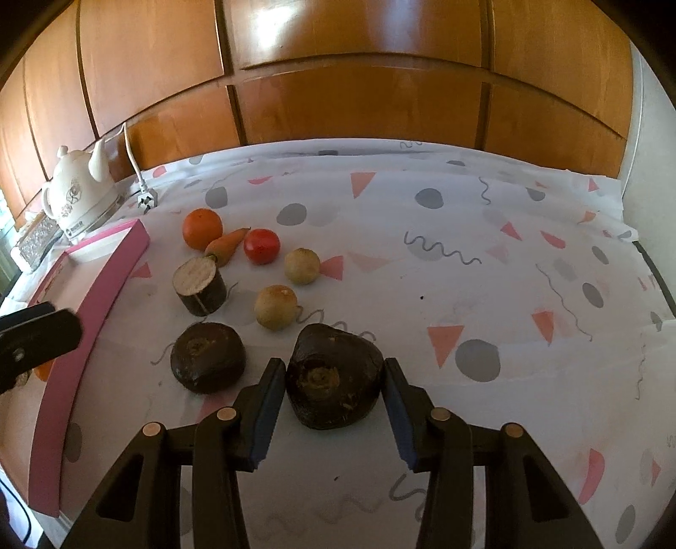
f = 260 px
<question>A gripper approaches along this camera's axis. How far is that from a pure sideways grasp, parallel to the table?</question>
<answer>approx. 44°</answer>
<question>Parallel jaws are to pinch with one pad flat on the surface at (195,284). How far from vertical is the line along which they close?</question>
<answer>approx. 9°</answer>
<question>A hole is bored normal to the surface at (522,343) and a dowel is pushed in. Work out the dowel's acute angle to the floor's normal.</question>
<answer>approx. 0°</answer>
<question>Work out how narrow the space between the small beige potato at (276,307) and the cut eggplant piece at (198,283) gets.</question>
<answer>approx. 3.3 cm</answer>
